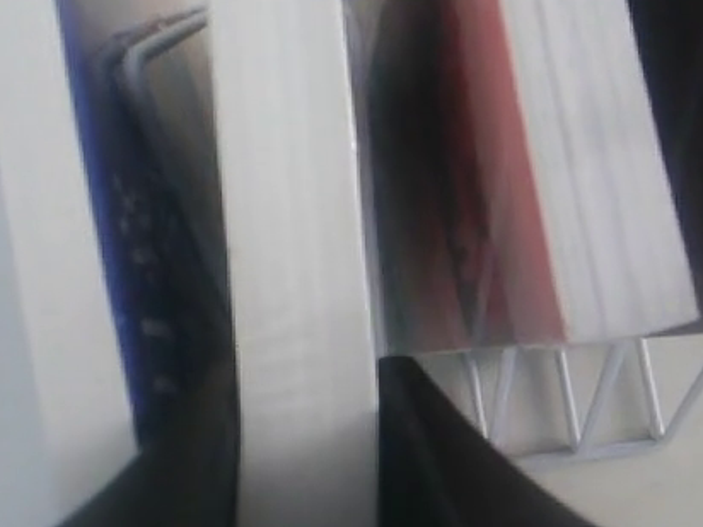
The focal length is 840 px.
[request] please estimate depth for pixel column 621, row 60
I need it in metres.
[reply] It's 0.109 m away.
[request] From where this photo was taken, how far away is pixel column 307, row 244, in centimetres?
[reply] About 10.6 cm.
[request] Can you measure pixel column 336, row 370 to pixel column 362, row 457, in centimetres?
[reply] My estimate is 1.1 cm.
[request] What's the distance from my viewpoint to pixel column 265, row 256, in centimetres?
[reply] It's about 10.6 cm away.
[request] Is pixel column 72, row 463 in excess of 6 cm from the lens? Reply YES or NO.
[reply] YES
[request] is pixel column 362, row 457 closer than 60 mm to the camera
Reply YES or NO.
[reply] NO
